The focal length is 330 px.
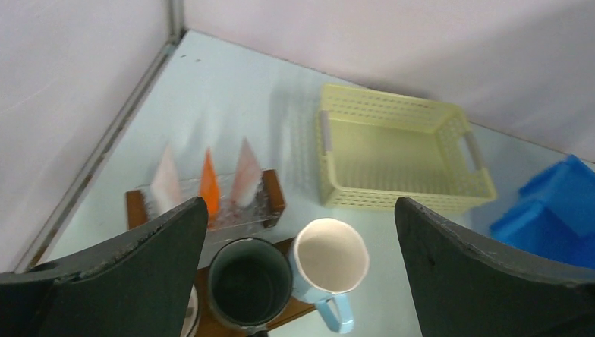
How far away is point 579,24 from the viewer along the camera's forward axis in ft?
1.808

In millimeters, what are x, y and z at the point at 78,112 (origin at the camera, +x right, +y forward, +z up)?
(-314, 469, 80)

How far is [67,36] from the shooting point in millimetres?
399

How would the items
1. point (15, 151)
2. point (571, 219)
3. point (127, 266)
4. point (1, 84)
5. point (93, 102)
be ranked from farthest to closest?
point (571, 219) > point (93, 102) > point (15, 151) > point (1, 84) > point (127, 266)

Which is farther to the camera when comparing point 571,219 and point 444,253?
point 571,219

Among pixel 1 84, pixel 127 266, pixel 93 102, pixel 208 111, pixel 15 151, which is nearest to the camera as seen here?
pixel 127 266

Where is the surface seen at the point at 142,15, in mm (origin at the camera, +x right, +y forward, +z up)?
(-270, 565, 266)

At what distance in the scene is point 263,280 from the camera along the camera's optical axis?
1.388ft

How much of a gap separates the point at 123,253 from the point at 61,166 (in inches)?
18.73

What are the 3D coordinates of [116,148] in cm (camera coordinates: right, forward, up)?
(-27.7, 50.3, 3.1)

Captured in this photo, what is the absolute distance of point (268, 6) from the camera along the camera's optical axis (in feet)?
2.051

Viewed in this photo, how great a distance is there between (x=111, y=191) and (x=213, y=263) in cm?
22.9

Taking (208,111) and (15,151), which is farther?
(208,111)

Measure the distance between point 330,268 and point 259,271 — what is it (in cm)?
9.3

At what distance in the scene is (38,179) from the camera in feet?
1.395

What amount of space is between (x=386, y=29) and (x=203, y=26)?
375 millimetres

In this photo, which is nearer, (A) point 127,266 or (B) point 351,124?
(A) point 127,266

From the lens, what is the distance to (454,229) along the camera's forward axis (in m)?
0.099

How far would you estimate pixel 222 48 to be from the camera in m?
0.672

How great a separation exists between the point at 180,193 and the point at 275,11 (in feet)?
1.411

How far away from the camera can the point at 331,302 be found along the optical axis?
0.357 metres

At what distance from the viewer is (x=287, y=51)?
0.700 m

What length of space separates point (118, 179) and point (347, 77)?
498 mm
